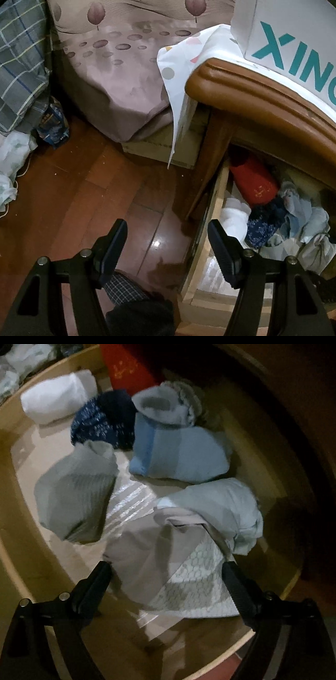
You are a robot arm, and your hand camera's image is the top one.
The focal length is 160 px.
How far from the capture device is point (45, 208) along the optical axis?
516 mm

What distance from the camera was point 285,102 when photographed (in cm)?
8.2

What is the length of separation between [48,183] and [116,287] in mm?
536

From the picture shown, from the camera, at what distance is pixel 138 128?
45.5cm

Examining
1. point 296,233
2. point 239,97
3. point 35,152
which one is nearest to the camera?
point 239,97

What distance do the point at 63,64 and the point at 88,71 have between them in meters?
0.248

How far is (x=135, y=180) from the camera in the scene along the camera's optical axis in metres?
0.590

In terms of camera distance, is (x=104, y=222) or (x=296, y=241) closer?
(x=296, y=241)

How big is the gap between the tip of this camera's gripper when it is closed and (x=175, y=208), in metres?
0.423

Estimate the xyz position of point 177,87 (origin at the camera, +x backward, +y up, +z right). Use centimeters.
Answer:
(-34.9, 19.4, 2.2)

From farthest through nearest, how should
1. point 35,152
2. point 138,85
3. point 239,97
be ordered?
point 35,152
point 138,85
point 239,97

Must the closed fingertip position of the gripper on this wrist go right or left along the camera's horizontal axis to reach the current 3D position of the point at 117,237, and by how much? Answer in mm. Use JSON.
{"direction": "left", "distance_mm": 30}

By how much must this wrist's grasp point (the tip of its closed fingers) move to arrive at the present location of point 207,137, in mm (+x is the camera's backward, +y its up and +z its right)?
(-53, 79, 47)

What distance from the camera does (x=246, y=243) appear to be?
0.769 feet

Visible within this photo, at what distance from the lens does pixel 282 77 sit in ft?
0.311

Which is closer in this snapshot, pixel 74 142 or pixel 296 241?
pixel 296 241

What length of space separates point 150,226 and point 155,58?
0.528 m

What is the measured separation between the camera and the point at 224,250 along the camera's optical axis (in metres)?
0.077

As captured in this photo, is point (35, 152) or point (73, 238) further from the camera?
point (35, 152)

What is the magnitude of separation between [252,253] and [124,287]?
0.424 metres

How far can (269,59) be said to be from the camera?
0.308ft

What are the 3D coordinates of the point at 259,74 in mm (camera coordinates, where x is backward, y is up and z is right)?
(-87, 69, 66)

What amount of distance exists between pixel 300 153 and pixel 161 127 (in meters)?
0.372

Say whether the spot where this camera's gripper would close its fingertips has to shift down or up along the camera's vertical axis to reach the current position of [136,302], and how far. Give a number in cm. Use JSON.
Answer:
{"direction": "down", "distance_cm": 29.2}

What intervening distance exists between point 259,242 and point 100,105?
1.959 ft

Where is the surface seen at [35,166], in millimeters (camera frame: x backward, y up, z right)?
(-618, 17, -692)

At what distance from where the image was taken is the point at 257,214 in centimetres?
22.7
